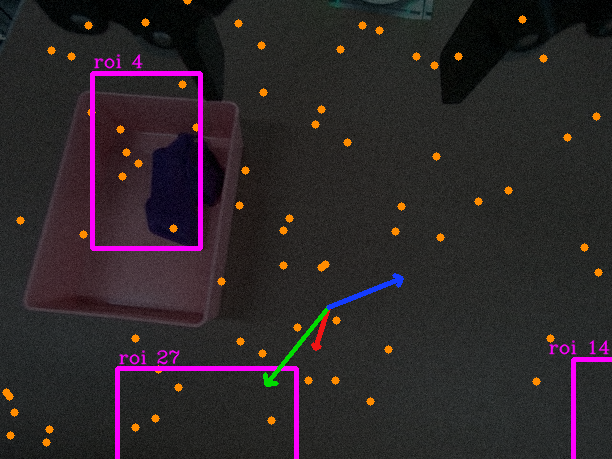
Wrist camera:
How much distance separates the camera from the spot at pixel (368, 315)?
0.563 m

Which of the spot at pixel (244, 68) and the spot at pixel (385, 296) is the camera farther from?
the spot at pixel (244, 68)

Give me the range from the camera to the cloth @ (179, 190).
0.556 m

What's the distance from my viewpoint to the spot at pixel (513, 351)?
0.548 m

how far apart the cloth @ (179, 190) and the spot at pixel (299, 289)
0.236 m

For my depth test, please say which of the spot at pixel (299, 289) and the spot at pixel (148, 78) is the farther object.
the spot at pixel (148, 78)

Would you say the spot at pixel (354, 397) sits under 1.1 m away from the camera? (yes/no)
yes

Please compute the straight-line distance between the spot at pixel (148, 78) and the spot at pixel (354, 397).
0.640 m

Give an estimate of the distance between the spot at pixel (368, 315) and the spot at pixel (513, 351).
0.221 m

